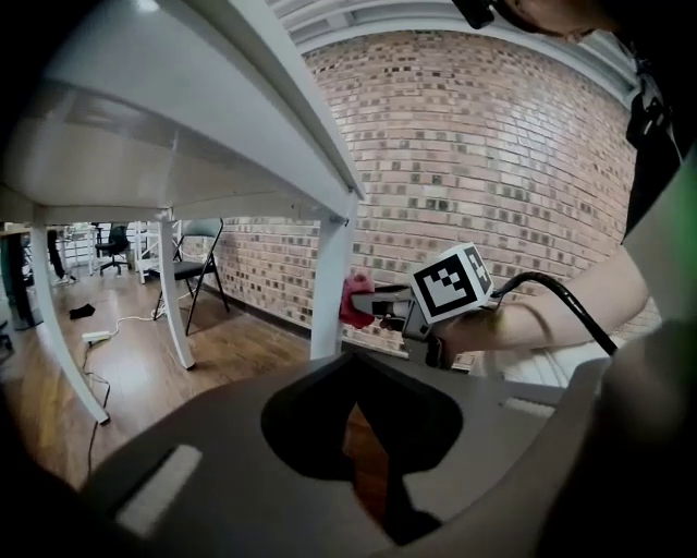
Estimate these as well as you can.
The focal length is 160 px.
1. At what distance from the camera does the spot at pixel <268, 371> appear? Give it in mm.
709mm
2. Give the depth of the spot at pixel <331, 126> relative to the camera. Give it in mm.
112mm
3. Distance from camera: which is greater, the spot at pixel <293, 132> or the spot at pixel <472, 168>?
the spot at pixel <472, 168>
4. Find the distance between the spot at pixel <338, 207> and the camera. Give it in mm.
206mm
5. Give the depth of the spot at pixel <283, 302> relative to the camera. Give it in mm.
1069mm
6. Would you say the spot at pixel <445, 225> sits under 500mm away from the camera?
no
